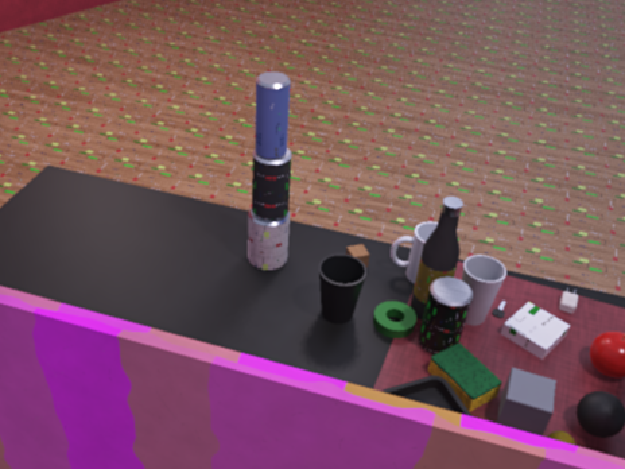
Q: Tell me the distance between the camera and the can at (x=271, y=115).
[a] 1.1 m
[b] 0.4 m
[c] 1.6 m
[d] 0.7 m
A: a
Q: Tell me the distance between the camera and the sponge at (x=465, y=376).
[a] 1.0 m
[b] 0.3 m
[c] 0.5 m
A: a
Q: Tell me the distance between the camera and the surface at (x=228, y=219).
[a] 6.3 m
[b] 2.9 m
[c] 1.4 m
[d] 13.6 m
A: c
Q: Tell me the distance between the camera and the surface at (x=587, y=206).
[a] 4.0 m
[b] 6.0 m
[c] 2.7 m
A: c
